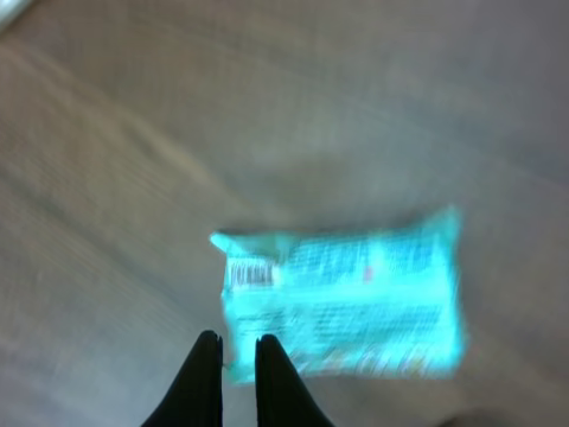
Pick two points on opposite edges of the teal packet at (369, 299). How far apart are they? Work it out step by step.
Actual size ≈ 12.7 cm
Opposite edges: (224, 315), (456, 291)
Size in pixels = √((456 − 224)² + (315 − 291)²) = 233 px
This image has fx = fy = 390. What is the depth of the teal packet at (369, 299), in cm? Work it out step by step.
Distance = focal length × actual size / size in pixels = 390 × 12.7 / 233 = 21.3 cm
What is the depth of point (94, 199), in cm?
23.6
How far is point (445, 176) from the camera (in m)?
0.206
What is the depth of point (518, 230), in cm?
20.0
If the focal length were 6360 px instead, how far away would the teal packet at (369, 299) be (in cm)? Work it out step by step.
Distance = focal length × actual size / size in pixels = 6360 × 12.7 / 233 = 346.7 cm
